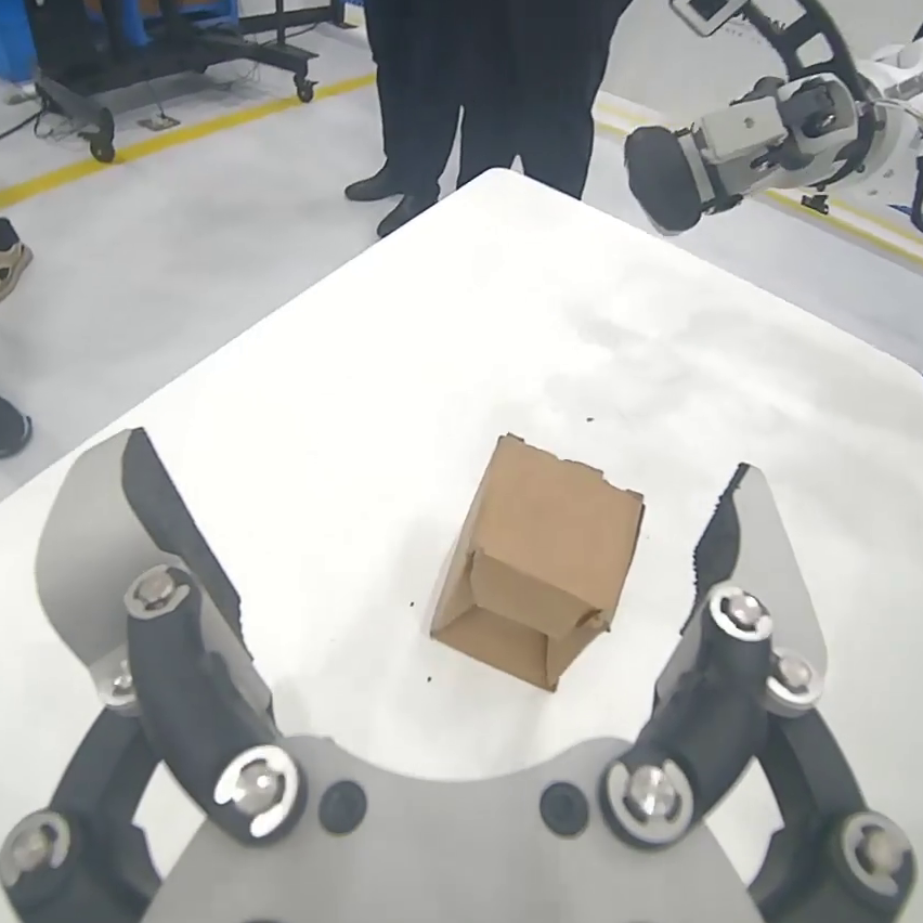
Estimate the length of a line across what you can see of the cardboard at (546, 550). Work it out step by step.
True span ≈ 11.7 cm
Opposite edges: (499, 668), (581, 464)
Apparent span = √((581 − 499)² + (668 − 464)²) = 220 px
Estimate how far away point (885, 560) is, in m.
0.39
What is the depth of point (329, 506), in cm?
31.6
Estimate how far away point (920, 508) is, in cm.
44.1
